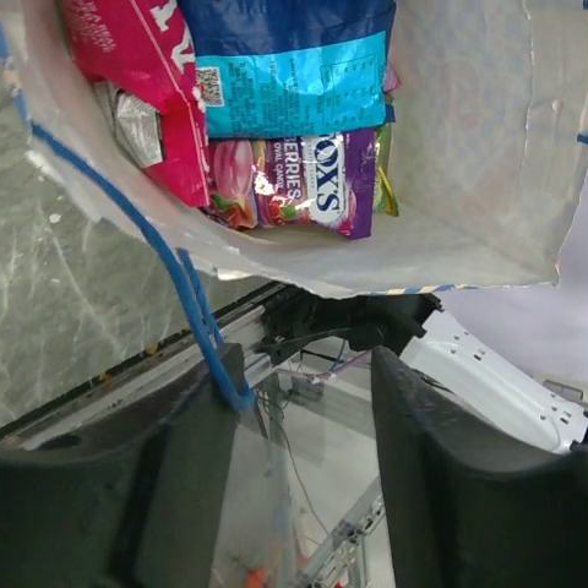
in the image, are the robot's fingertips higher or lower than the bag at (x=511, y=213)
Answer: Lower.
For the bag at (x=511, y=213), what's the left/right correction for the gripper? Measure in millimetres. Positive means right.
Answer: 130
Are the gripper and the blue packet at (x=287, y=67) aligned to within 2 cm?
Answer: No.
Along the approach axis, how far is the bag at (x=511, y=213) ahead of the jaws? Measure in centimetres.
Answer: 18.8
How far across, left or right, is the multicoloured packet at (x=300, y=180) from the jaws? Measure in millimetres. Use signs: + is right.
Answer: -24
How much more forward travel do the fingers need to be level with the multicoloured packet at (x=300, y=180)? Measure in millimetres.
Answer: 233
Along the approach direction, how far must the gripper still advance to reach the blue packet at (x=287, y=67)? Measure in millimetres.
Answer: 235
